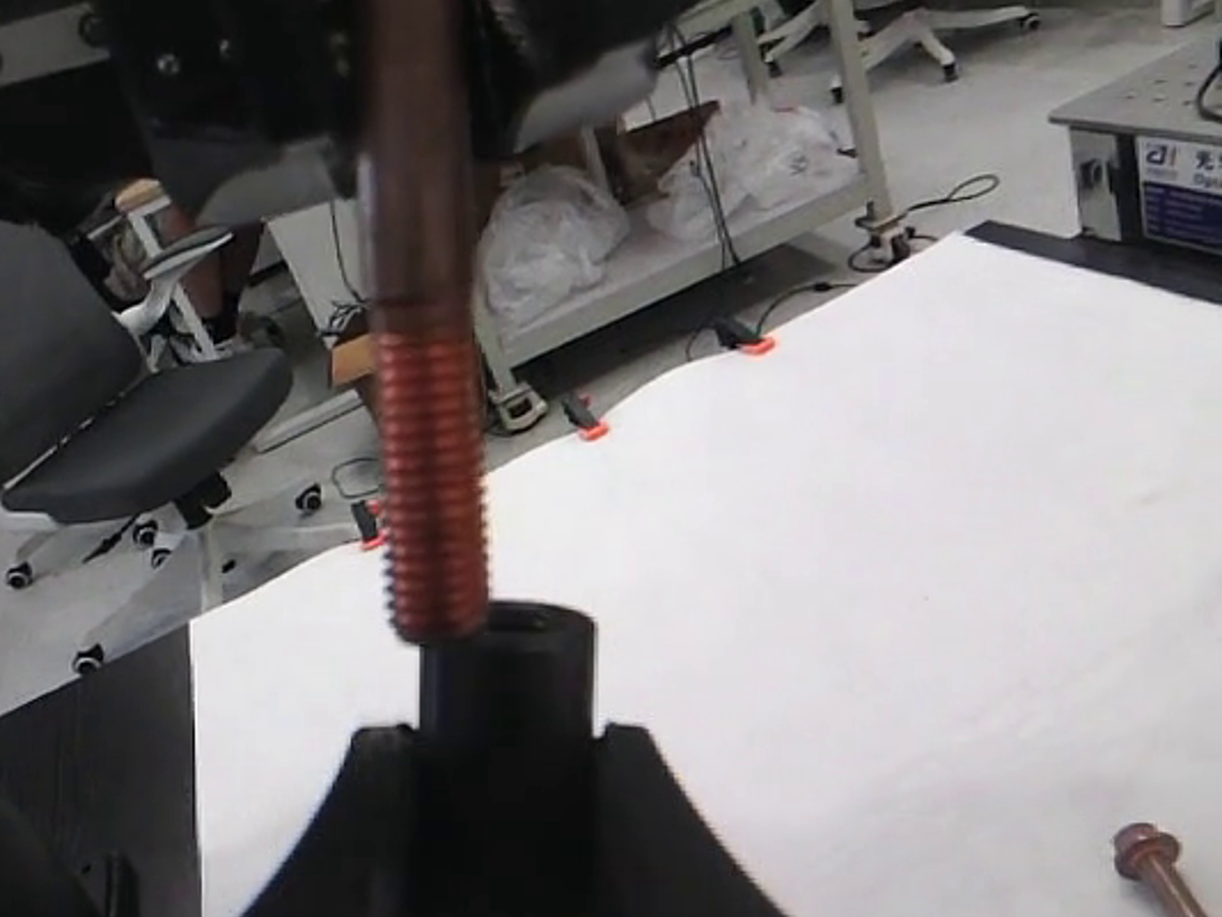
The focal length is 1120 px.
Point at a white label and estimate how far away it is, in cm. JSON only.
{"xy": [1177, 163], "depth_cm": 69.4}
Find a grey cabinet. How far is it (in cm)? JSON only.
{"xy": [1131, 113], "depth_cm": 72.3}
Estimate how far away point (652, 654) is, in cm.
53.5
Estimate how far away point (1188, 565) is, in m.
0.45
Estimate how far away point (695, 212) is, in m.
2.50
